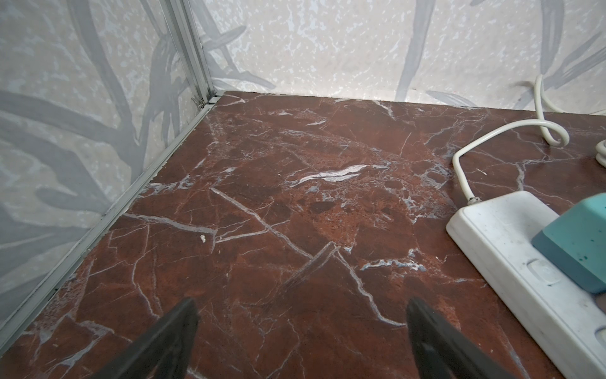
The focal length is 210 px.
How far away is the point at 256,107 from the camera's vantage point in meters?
0.368

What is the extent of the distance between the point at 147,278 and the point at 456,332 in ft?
0.712

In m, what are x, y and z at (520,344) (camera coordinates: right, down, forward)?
(0.155, 0.103, 0.150)

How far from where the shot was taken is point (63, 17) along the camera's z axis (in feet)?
0.748

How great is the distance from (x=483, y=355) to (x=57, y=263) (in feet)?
1.233

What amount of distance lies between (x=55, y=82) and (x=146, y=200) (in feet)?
0.488

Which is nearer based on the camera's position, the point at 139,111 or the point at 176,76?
the point at 139,111

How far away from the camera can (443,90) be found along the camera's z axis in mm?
386

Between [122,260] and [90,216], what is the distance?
5.38 inches

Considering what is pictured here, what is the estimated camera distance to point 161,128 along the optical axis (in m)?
0.368

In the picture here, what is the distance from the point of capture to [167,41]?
35.9 centimetres

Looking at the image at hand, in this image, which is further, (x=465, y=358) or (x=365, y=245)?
(x=365, y=245)

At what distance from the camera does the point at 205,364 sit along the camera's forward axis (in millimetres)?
144

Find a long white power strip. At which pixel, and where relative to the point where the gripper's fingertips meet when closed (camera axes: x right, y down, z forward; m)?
(512,249), offset (0.164, -0.006, 0.070)

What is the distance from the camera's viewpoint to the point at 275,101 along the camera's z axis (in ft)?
1.255

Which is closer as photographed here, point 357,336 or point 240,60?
point 357,336

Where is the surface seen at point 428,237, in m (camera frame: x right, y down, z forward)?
(0.121, 0.044, 0.203)

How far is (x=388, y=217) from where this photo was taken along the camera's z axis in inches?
8.62
